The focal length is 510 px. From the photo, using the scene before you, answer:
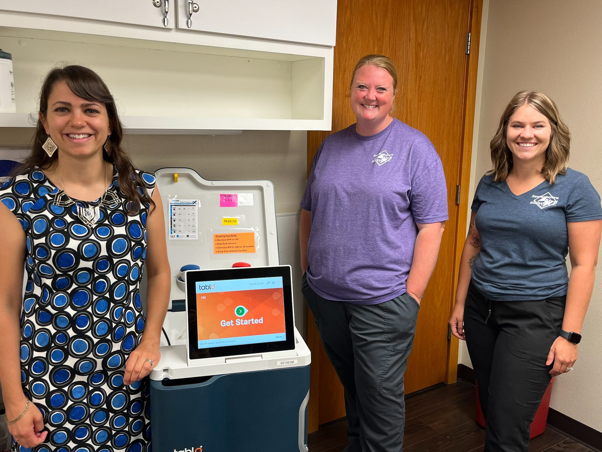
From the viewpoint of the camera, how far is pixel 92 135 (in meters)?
1.27

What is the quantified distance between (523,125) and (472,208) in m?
0.37

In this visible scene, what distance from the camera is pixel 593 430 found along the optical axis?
220cm

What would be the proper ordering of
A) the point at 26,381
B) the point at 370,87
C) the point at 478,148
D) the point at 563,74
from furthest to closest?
the point at 478,148 → the point at 563,74 → the point at 370,87 → the point at 26,381

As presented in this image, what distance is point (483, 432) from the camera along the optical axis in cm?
232

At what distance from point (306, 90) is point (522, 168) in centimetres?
80

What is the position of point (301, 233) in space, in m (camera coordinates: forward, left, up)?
(2.00, 0.00, -0.03)

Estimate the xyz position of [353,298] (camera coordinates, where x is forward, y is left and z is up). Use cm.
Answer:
(172, -18, -25)

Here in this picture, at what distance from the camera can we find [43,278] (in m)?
1.27

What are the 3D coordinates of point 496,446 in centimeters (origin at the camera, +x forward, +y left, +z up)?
(166, -64, -72)

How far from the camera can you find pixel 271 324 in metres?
1.52

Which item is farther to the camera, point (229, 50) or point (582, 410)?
point (582, 410)

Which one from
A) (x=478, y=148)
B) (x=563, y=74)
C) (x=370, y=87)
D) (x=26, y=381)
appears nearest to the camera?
(x=26, y=381)

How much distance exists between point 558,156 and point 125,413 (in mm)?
1464

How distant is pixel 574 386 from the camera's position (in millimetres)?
2258

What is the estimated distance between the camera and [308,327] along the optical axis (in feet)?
7.38

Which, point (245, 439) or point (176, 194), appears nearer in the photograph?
point (245, 439)

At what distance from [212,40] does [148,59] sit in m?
0.30

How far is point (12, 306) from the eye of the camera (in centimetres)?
127

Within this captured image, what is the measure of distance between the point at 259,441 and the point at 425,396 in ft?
4.73

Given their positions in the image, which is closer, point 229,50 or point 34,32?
point 34,32

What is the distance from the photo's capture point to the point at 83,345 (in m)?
1.31

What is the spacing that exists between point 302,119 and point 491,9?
1312 millimetres
